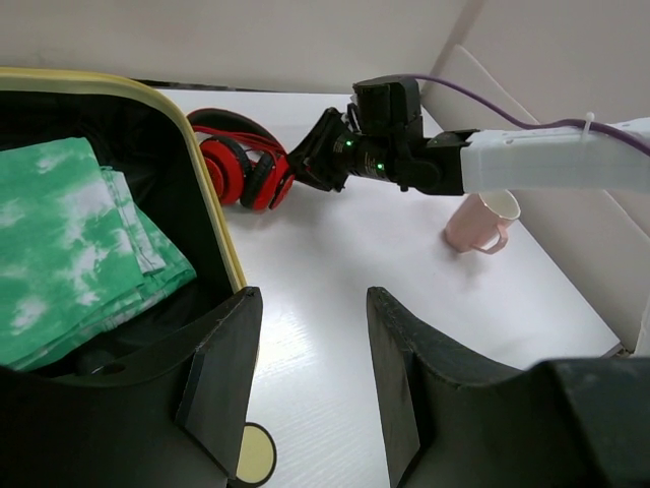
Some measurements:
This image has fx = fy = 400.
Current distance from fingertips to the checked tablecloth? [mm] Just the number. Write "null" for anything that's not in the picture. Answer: null
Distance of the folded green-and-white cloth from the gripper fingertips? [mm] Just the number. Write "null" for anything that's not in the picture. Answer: 323
